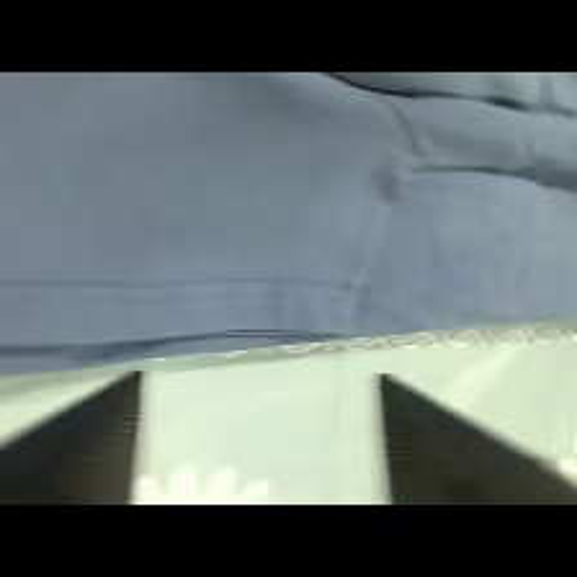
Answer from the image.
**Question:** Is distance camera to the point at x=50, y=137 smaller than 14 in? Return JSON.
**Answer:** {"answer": true}

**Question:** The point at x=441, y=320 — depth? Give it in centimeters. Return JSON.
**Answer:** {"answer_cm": 33.6}

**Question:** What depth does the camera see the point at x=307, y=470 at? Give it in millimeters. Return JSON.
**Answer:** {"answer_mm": 307}

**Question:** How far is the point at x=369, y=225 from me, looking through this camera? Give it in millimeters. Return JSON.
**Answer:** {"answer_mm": 304}

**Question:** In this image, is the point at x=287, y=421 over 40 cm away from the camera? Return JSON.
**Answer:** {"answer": false}

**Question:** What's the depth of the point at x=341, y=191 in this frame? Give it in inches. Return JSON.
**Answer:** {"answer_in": 11.5}

